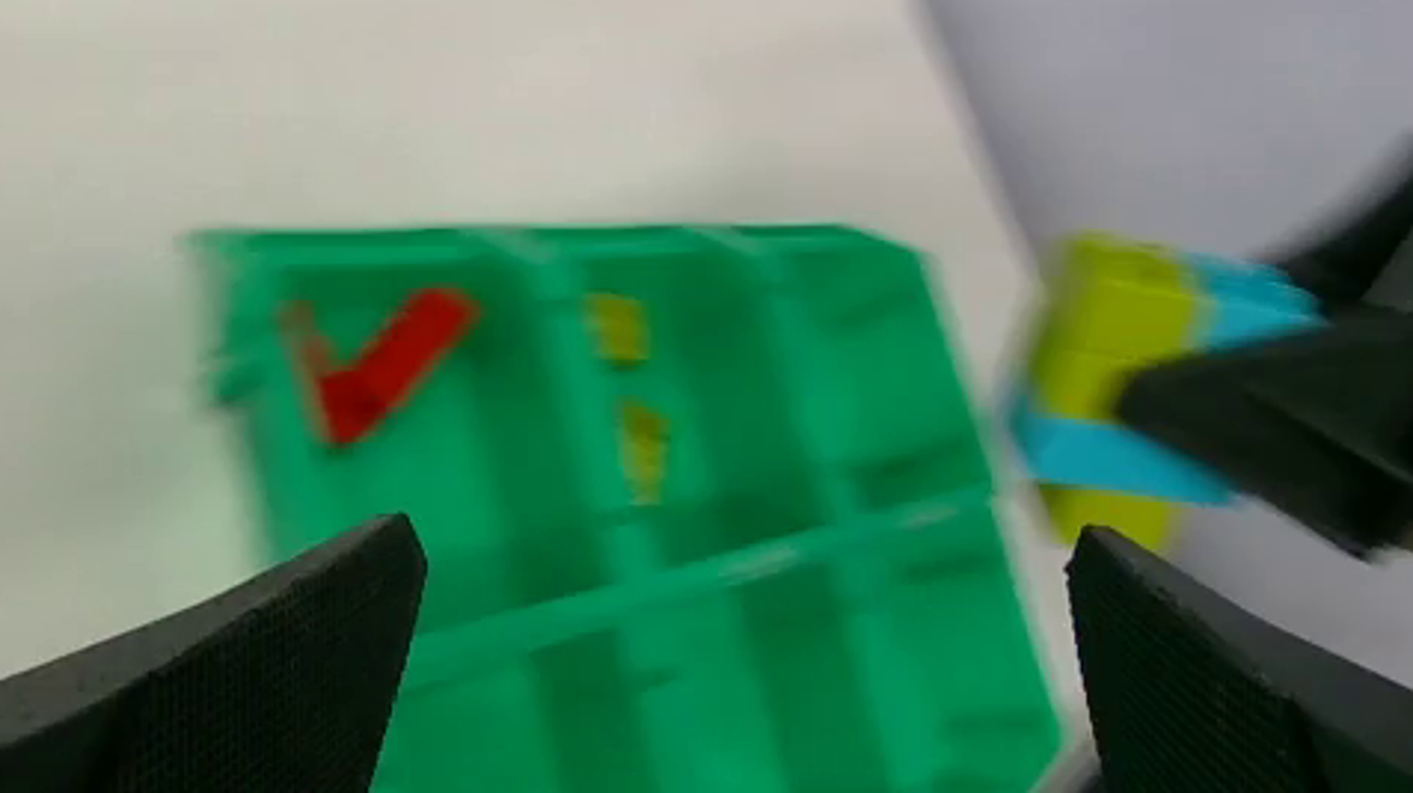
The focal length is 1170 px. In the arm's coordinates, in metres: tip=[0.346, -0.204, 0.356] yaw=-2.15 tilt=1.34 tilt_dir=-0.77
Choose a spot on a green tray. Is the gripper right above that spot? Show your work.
Green tray: at (713, 708)
Where the gripper would land: (125, 739)
Offset right in the image ≈ 0.254 m
Offset up in the image ≈ 0.036 m
Image right, in the arm's axes = (cos(yaw), sin(yaw)) = (cos(-2.15), sin(-2.15)) = (-0.547, -0.837)
Image up, in the arm's axes = (-sin(yaw), cos(yaw)) = (0.837, -0.547)
Move = offset right × image right + offset up × image up = 0.254 × (-0.547, -0.837) + 0.036 × (0.837, -0.547) = (-0.109, -0.232) m
Goal = tip + move = (0.346, -0.204) + (-0.109, -0.232) = (0.237, -0.436) m
Length of the move = √((-0.109)² + (-0.232)²) = 0.256 m
Lined up (within 0.02 m)? 0.256 ≥ 0.02, so no
